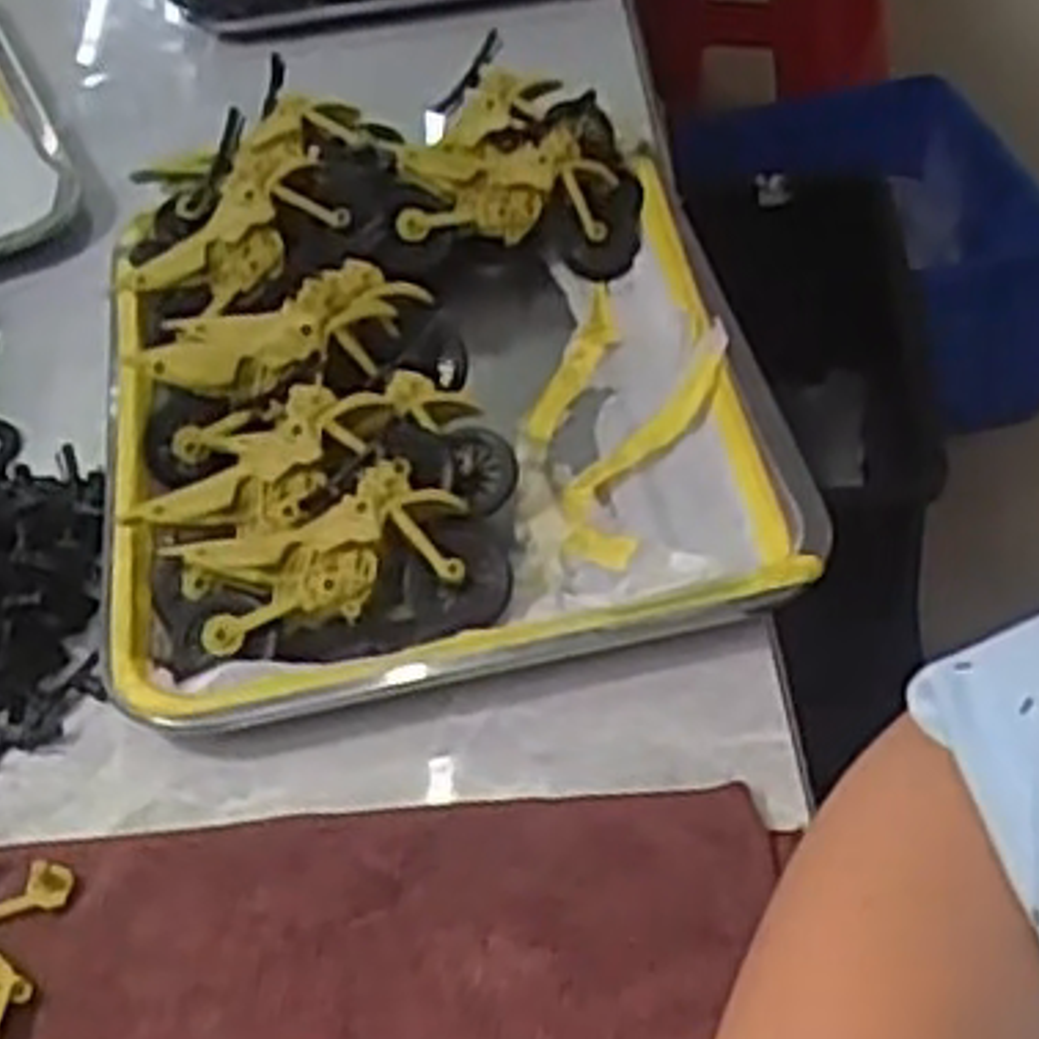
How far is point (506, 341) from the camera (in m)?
0.602
